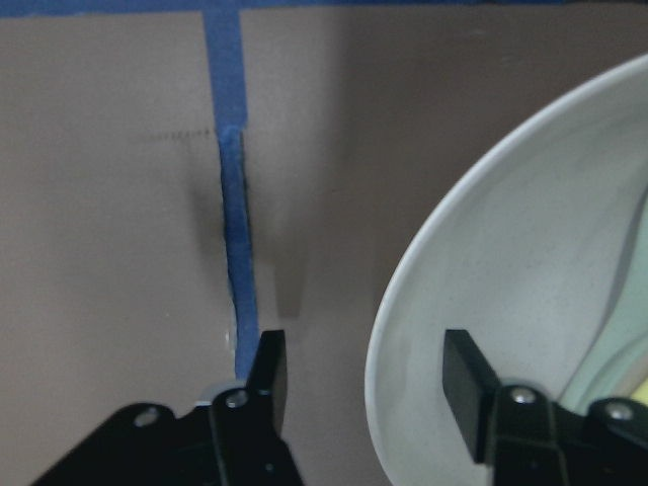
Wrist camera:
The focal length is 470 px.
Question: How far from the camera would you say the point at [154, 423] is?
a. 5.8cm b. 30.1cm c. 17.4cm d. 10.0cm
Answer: d. 10.0cm

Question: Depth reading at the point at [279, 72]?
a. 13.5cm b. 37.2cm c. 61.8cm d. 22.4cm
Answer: a. 13.5cm

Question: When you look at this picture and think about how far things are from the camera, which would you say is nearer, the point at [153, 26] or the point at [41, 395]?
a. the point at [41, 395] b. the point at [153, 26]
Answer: b. the point at [153, 26]

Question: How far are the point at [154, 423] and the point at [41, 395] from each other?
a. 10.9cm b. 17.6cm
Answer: a. 10.9cm

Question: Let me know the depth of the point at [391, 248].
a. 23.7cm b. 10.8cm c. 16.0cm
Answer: c. 16.0cm

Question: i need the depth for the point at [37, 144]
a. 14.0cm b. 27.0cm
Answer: a. 14.0cm

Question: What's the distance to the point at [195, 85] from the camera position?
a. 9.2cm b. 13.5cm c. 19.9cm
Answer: b. 13.5cm

